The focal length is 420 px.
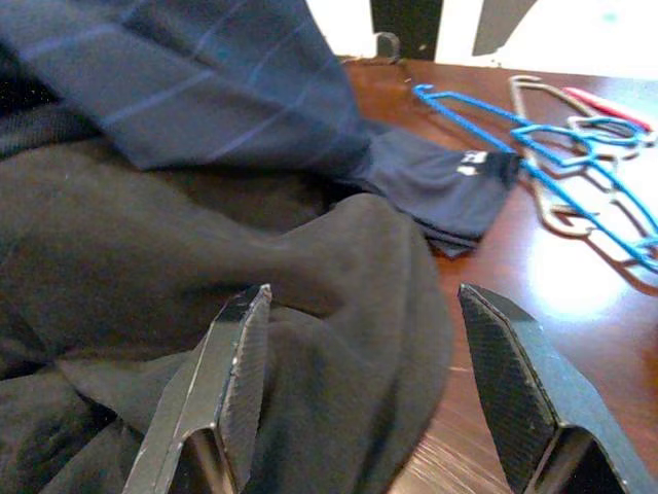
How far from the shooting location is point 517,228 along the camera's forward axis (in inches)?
12.51

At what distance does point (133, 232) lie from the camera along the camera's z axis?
0.147 m

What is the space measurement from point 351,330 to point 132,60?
132 millimetres

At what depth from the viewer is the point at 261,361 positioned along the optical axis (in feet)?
0.319

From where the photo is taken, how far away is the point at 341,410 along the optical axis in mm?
148

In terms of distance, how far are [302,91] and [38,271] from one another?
149 millimetres

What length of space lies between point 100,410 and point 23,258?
6.1 cm

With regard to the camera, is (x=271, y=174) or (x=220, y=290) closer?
(x=220, y=290)

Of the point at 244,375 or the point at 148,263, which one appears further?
the point at 148,263

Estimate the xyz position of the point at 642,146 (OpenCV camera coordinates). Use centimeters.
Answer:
(31.6, -9.7, 41.7)

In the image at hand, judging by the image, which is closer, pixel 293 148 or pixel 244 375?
pixel 244 375

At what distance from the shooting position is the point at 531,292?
10.50 inches

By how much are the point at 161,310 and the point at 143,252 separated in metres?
0.023

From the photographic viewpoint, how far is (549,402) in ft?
0.226

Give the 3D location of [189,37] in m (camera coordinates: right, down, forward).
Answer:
(-0.057, -0.087, 0.176)

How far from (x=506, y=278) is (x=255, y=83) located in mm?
199

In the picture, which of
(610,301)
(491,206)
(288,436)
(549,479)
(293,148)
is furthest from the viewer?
(491,206)

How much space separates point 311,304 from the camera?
179mm

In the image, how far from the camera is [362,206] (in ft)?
0.743

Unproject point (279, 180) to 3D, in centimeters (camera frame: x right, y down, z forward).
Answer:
(-2.3, -3.1, 20.5)

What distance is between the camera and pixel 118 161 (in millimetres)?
157

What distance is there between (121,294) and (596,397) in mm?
143

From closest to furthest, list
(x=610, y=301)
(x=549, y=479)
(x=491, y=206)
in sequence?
(x=549, y=479)
(x=610, y=301)
(x=491, y=206)
